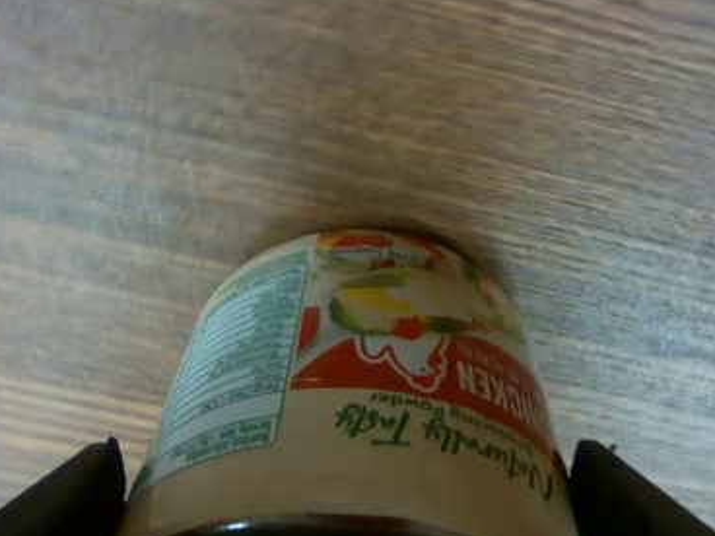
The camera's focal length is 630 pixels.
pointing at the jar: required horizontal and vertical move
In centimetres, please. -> 0.2 cm to the right, then 2.1 cm up
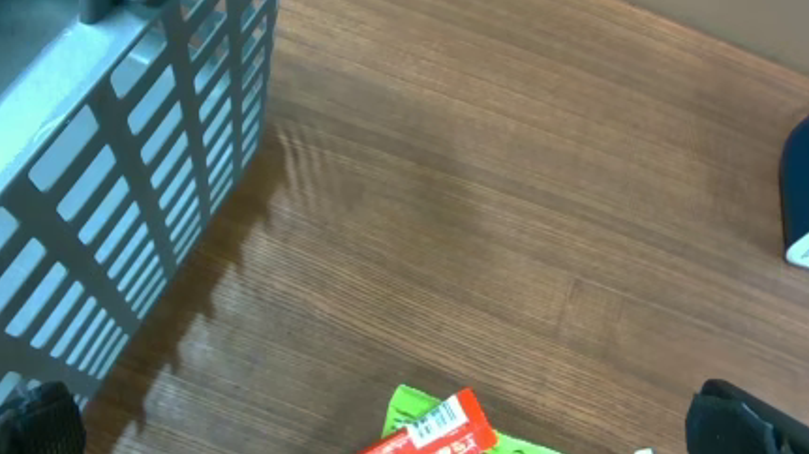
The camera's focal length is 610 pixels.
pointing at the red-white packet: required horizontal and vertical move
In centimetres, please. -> 3.3 cm to the right, then 19.4 cm down
